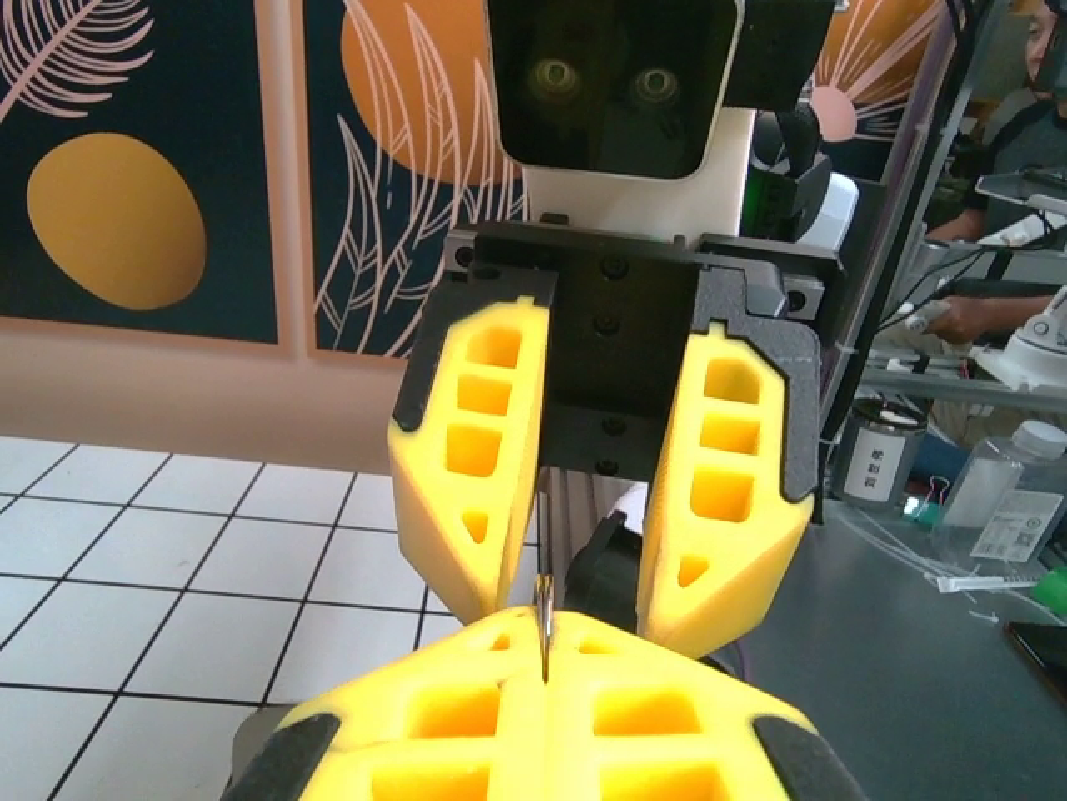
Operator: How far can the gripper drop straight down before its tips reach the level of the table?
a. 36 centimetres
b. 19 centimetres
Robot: a.
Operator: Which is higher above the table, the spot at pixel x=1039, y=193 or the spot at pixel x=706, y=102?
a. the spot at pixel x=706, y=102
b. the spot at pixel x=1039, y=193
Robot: a.
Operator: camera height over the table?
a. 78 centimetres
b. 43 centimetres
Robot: b.
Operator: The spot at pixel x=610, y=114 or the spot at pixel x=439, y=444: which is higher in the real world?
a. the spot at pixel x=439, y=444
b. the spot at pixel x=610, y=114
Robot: b.
